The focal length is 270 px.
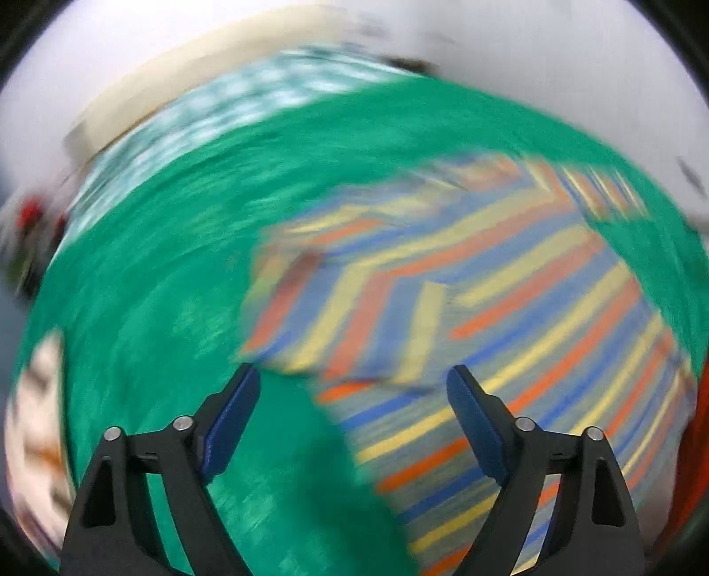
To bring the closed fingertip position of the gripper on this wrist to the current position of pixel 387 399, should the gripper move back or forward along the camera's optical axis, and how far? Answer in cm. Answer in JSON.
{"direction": "forward", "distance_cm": 6.2}

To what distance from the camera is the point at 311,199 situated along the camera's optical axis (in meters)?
0.351

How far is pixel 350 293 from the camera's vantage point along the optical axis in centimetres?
24.9

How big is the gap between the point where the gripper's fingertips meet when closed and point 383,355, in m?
0.085

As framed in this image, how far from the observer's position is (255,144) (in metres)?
0.548

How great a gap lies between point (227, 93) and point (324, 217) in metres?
1.154

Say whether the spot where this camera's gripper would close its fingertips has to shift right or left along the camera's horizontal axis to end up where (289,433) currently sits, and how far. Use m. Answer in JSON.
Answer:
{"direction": "left", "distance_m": 0.049}

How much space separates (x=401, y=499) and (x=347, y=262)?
21.8 centimetres

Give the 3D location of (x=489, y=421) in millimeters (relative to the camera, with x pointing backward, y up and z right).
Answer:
(-73, -41, 44)

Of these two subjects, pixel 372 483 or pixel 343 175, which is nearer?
pixel 372 483

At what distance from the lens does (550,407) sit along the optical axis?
15.7cm

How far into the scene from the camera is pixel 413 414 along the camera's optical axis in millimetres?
182

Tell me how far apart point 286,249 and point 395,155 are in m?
0.238

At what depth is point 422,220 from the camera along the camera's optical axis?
0.294 meters

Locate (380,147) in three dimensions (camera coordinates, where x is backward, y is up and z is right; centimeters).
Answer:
(-41.2, 24.5, 4.6)

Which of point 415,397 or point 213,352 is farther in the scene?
point 213,352

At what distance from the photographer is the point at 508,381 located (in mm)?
179

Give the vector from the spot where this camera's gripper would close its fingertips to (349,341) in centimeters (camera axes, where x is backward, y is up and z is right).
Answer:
(-8.9, -0.5, -0.3)

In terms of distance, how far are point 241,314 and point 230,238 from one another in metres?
0.134

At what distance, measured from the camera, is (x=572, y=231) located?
24.7 cm

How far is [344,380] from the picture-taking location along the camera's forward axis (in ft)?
0.674

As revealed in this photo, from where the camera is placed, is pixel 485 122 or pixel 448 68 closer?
pixel 485 122

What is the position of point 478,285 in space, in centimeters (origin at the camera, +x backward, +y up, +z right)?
(-23.4, 0.7, 11.6)

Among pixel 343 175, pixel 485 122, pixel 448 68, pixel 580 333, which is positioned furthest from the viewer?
pixel 448 68

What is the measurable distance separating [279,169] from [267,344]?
1.084 feet

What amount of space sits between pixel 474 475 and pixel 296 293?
0.723 feet

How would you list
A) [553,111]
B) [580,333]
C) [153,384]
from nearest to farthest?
[580,333], [153,384], [553,111]
